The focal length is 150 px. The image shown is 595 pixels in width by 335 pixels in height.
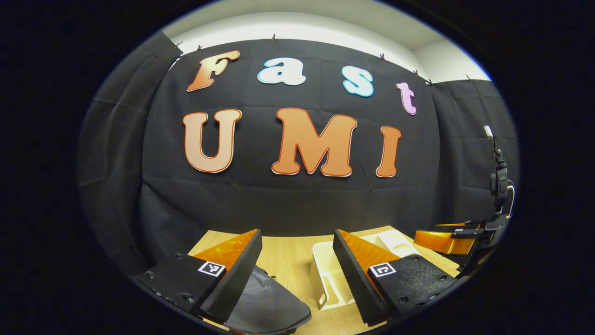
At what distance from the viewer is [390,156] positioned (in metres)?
0.724

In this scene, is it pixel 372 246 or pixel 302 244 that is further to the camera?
pixel 302 244

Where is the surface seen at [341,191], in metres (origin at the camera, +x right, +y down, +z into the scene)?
(0.234, 0.120, 0.730)

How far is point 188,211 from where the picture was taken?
0.661 metres

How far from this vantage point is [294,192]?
27.48 inches

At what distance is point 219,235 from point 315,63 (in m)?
1.191

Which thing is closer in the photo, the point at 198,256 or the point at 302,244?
the point at 198,256

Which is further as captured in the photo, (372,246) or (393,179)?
(393,179)

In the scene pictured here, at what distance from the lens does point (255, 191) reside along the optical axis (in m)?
0.675

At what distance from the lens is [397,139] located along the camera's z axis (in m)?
0.717

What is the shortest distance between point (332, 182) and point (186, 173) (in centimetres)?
75.1

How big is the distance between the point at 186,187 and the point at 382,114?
117.7cm

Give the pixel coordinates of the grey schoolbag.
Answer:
(264, 302)

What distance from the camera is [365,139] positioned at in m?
0.692

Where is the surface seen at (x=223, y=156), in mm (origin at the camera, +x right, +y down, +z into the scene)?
(-328, -73, 614)

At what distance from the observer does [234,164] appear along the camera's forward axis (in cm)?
63.3

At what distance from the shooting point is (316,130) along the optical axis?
65.3 cm

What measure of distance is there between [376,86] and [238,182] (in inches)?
38.28
